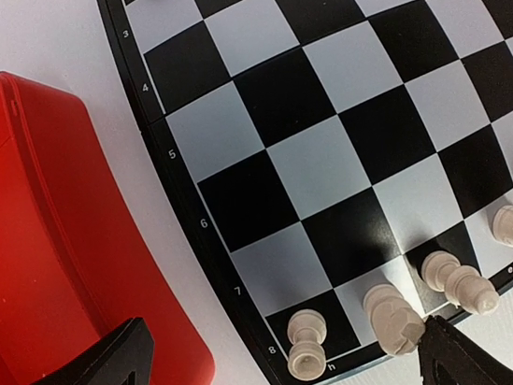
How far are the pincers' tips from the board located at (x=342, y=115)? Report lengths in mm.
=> 87
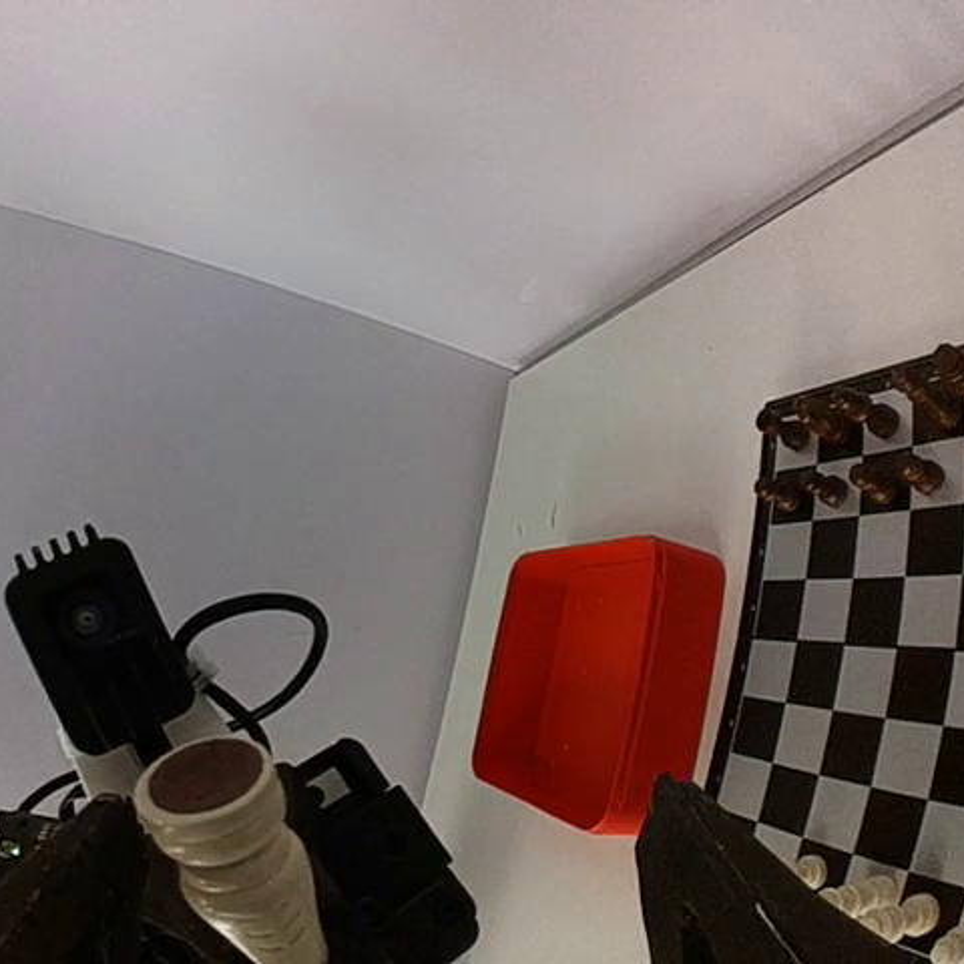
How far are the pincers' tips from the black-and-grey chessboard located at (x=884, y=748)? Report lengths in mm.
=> 268
